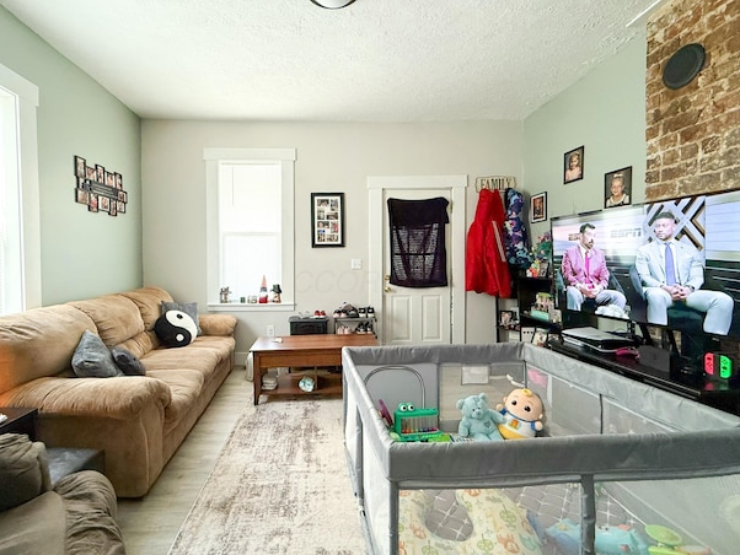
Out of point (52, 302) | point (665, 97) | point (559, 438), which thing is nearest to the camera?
point (559, 438)

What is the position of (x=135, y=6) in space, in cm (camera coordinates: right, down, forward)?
(-134, -155, 229)

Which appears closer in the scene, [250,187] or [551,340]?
[551,340]

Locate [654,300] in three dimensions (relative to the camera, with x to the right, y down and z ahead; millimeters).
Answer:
(1476, 118, 2057)

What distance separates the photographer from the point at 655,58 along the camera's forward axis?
237 centimetres

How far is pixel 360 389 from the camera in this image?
143 centimetres

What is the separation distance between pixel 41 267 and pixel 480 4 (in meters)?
3.20

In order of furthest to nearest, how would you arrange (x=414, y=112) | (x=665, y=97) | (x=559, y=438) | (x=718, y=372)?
1. (x=414, y=112)
2. (x=665, y=97)
3. (x=718, y=372)
4. (x=559, y=438)

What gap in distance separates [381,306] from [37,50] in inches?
133

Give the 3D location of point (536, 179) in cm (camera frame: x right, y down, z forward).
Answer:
(167, -98, 399)

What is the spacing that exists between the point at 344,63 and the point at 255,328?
2.70 m

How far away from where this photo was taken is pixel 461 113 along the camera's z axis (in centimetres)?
403

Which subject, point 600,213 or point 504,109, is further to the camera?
point 504,109

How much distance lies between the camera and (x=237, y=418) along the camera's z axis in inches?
114

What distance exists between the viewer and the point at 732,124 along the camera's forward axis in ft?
6.27

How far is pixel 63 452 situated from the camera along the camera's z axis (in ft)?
5.65

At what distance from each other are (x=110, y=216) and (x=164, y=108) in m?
1.17

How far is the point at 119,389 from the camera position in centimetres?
183

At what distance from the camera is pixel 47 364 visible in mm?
2075

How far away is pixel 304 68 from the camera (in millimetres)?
3018

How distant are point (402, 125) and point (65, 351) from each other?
11.6ft

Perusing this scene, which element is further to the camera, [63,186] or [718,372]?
[63,186]

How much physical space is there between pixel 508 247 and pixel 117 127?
3.86m
